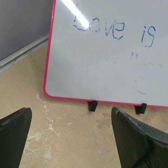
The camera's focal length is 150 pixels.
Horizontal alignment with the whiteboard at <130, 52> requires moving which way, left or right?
right
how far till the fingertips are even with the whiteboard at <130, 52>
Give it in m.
approx. 0.218 m
